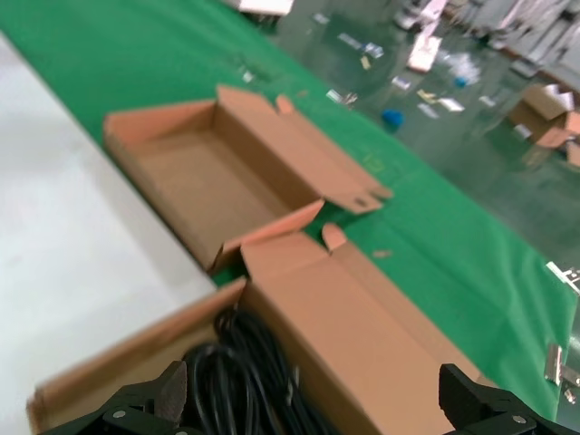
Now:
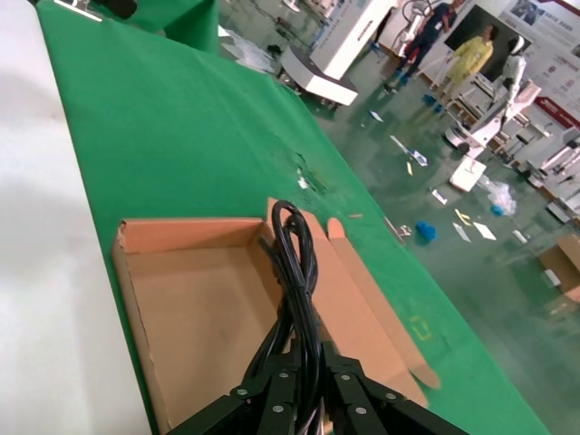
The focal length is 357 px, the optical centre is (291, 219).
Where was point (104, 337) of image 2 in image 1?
[122, 196]
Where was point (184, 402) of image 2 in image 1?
[193, 225]
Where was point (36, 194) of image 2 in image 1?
[30, 118]
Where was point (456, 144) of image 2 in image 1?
[408, 27]
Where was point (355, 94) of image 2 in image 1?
[292, 1]
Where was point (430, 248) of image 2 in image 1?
[400, 132]
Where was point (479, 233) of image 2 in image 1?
[446, 107]
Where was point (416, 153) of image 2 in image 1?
[368, 46]
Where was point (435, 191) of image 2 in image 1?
[395, 79]
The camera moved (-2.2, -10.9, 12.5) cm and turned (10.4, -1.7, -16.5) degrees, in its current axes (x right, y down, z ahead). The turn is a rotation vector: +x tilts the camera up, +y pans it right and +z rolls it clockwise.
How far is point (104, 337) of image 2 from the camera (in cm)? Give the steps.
Match in image 1: (122, 196)
Lens distortion: small
Without the rotation = (122, 196) rotated by (-10.4, 1.7, 16.5) degrees = (140, 215)
Parallax in y = 215 - 337 = -122 px
Pixels from centre = 215 - 219 = -4 px
Depth = (focal length · move down - pixels from centre · move ahead) / parallax = (357 · (-10.9) - (-4) · 12.5) / (-122) = (-3891.3 - (-50)) / (-122) = -3841.3 / (-122) = 31.5 cm
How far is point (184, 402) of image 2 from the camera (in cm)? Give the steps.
Match in image 1: (193, 225)
Lens distortion: small
Without the rotation = (193, 225) rotated by (-10.4, 1.7, 16.5) degrees = (196, 262)
Parallax in y = 262 - 402 = -140 px
Pixels from centre = 262 - 219 = 43 px
Depth = (focal length · move down - pixels from centre · move ahead) / parallax = (357 · (-10.9) - 43 · 12.5) / (-140) = (-3891.3 - 537.5) / (-140) = -4428.8 / (-140) = 31.6 cm
